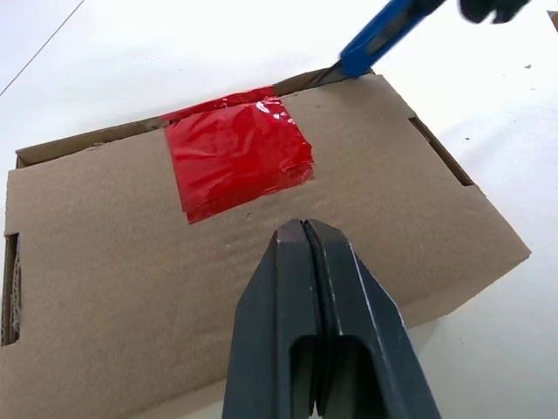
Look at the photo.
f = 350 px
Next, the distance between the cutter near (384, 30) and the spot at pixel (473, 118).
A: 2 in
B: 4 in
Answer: B
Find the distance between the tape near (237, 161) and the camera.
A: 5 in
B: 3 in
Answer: A
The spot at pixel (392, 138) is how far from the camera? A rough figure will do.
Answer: 5 in
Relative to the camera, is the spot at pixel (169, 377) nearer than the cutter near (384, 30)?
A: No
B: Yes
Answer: B
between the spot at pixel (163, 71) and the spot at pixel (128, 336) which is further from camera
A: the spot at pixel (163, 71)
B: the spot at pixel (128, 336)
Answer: A
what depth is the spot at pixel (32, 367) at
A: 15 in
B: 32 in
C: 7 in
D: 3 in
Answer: D
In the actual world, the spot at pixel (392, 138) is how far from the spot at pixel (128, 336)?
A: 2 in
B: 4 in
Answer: B
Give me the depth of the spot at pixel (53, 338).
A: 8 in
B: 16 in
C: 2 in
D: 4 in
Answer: D
